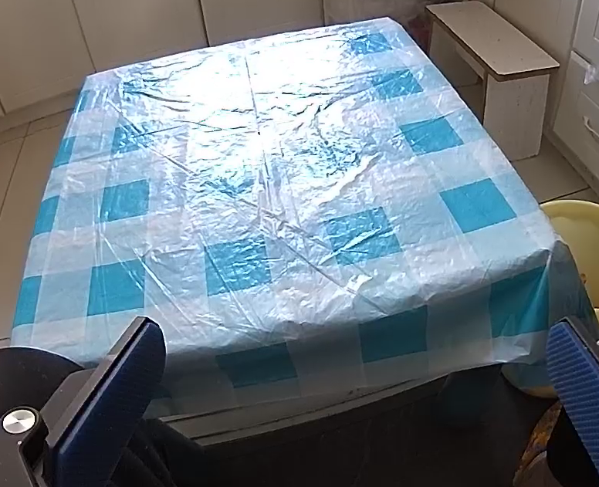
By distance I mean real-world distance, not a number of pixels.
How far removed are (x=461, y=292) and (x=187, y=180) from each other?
0.964ft

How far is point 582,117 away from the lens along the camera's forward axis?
856 mm

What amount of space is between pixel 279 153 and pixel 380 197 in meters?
0.13

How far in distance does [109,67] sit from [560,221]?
51.34 inches

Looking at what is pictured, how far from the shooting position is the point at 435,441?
26.64 inches

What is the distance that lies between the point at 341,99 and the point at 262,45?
194mm

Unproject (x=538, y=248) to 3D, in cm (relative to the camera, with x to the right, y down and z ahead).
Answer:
(19.9, 0.8, 36.4)

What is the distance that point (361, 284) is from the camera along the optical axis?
0.38 meters

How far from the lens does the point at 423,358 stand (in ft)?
1.25

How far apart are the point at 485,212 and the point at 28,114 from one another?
1.49m

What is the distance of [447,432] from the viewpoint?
0.68 m

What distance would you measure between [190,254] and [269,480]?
441mm

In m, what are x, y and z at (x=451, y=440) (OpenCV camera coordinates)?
(0.228, 0.314, 0.673)

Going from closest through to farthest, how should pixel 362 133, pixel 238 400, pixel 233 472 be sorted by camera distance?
pixel 238 400
pixel 362 133
pixel 233 472

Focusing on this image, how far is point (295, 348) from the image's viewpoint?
357mm

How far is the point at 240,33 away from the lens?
133.6 cm

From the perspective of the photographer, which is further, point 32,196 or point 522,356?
point 32,196

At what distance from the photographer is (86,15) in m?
1.18

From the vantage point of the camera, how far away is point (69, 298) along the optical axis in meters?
0.40

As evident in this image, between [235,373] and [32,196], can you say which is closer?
[235,373]

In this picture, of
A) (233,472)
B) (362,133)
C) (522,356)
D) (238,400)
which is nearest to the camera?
(522,356)

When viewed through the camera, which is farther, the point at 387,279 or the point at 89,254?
the point at 89,254

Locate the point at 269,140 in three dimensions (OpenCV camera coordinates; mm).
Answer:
(-35, -113, 517)
